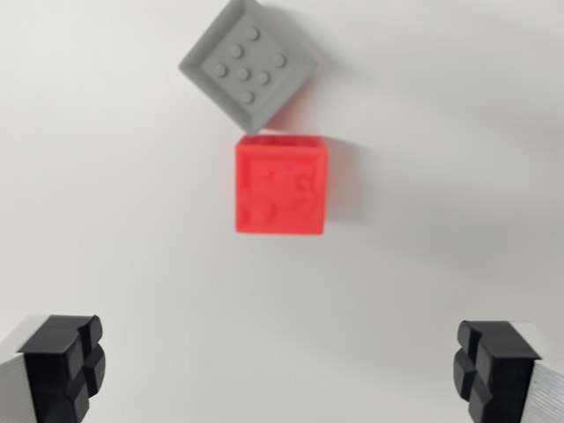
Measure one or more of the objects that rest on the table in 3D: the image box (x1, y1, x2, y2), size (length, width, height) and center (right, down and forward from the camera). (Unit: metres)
red block: [236, 135, 328, 234]; [0.055, 0.053, 0.053]; [0.000, -0.021, 0.288] m

